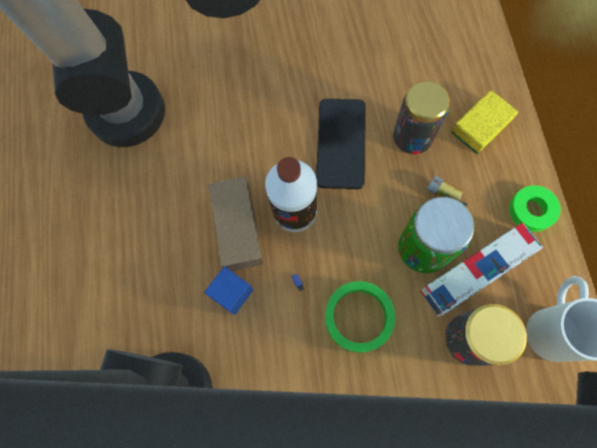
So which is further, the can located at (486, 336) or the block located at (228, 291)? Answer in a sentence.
Comparing the can located at (486, 336) with the block located at (228, 291), the object at greater depth is the block.
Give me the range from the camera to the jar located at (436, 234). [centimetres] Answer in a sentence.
The range from the camera to the jar located at (436, 234) is 60.8 centimeters.
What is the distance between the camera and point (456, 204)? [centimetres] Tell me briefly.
The depth of point (456, 204) is 61.8 centimeters.
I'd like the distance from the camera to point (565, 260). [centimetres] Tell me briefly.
The depth of point (565, 260) is 72.0 centimeters.
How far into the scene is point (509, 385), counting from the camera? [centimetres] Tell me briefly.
The camera sees point (509, 385) at a depth of 67.3 centimeters.
